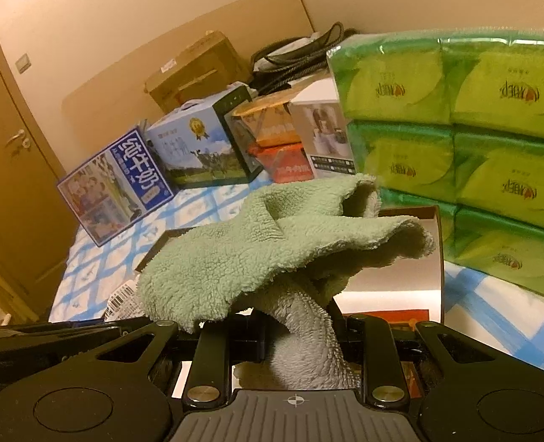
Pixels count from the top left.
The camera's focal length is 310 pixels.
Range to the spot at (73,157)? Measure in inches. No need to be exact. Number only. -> 58
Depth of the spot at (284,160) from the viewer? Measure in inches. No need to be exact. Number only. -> 24
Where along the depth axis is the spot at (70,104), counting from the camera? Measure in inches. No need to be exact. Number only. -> 52
